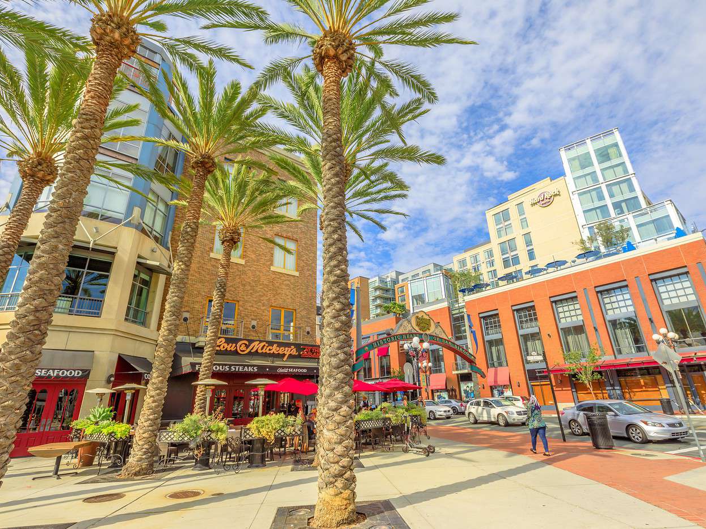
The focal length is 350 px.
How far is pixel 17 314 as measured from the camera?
6132 mm

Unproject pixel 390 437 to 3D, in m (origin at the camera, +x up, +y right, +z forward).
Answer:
(-7.25, 1.59, 14.57)

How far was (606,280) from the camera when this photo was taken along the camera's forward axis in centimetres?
3241

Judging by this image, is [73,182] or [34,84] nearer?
[73,182]

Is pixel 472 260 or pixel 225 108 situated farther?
pixel 472 260

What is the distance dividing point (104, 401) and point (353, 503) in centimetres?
1601

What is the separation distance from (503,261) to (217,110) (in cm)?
5829

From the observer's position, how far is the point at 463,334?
4792 centimetres

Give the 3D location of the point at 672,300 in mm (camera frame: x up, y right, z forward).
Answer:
(-3077, 26916, 28817)

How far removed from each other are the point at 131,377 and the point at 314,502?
622 inches

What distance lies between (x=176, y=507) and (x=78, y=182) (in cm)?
689

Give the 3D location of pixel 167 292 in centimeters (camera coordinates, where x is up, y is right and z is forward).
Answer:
(-179, -1159, 2207)

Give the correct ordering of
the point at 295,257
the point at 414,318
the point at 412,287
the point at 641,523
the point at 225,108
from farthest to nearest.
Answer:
the point at 412,287 > the point at 295,257 > the point at 414,318 > the point at 225,108 > the point at 641,523

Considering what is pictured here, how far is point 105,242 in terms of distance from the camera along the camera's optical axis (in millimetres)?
18192

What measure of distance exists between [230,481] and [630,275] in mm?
36008

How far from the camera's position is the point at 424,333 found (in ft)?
64.0

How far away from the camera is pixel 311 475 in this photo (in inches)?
381

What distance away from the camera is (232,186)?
1781 centimetres

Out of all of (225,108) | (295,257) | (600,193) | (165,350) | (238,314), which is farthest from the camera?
(600,193)

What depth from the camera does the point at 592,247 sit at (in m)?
48.7

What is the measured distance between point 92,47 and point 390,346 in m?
47.6

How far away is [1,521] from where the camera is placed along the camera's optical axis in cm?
651

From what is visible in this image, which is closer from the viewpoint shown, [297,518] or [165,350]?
[297,518]
